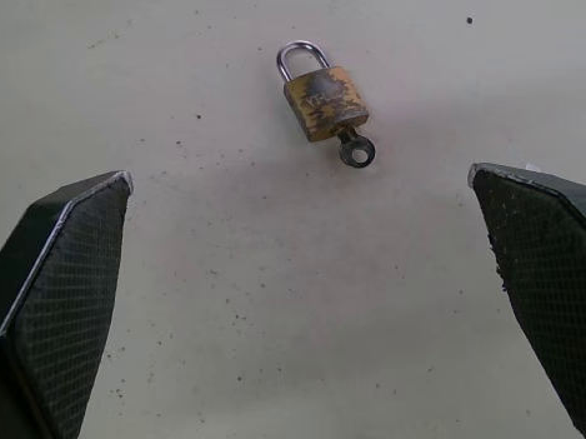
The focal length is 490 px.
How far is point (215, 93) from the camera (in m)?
0.183
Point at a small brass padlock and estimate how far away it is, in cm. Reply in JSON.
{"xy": [322, 96], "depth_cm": 16.6}
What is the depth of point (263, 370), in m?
0.137
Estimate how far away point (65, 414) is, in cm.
6.7
